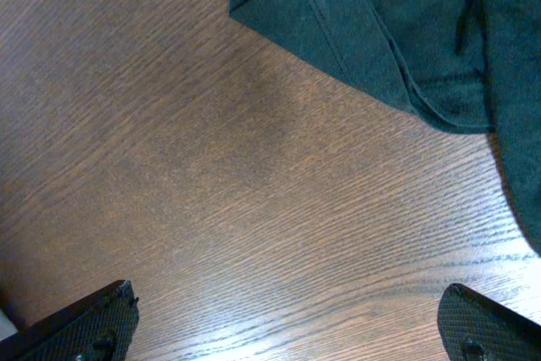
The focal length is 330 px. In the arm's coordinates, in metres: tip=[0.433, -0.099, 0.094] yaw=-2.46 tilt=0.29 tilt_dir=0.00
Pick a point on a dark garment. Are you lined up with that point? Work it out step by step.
Dark garment: at (531, 119)
Where the gripper would land: (328, 198)
Gap right in the picture ≈ 0.095 m
Gap up in the picture ≈ 0.048 m
Picture right, in the arm's axes = (cos(yaw), sin(yaw)) = (cos(-2.46), sin(-2.46)) = (-0.777, -0.630)
Picture up, in the arm's axes = (-sin(yaw), cos(yaw)) = (0.630, -0.777)
Move = gap right · picture right + gap up · picture up = 0.095 · (-0.777, -0.630) + 0.048 · (0.630, -0.777) = (-0.044, -0.097) m
Target = tip + move = (0.433, -0.099) + (-0.044, -0.097) = (0.389, -0.196) m
Distance to move = √((-0.044)² + (-0.097)²) = 0.107 m
Lined up (within 0.02 m)? 0.107 ≥ 0.02, so no
